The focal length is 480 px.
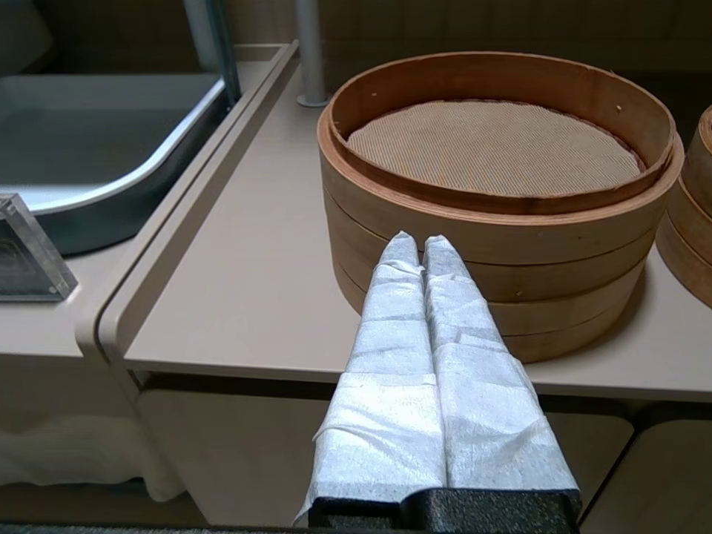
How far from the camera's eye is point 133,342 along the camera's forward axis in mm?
371

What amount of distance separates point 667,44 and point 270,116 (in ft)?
2.097

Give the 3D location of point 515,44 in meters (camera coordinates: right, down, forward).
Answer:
(0.259, -0.363, 0.778)

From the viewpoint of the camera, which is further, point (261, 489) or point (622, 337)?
point (261, 489)

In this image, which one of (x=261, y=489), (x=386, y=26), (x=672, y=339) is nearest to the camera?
(x=672, y=339)

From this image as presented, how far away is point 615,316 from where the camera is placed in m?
0.342

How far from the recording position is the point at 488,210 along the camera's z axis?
26.5 centimetres

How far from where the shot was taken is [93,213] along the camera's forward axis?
44.2 cm

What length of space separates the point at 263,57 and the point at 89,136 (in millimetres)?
328

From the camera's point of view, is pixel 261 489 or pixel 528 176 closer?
pixel 528 176

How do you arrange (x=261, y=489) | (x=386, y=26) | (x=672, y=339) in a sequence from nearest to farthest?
(x=672, y=339) → (x=261, y=489) → (x=386, y=26)

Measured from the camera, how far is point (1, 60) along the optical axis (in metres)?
0.726

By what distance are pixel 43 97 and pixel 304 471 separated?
600 millimetres

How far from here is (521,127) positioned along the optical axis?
40.7cm

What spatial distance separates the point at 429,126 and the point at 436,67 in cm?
5.8

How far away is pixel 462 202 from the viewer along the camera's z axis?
26.8cm

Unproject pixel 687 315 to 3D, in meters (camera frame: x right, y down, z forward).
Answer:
(0.251, 0.037, 0.352)

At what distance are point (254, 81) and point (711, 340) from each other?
2.060ft

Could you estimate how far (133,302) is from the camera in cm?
37.4

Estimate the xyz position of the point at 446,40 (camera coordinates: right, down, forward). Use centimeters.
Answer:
(15.0, -37.2, 79.2)

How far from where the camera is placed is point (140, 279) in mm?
386

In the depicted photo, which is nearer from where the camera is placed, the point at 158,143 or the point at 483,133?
the point at 483,133

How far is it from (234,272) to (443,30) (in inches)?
23.09
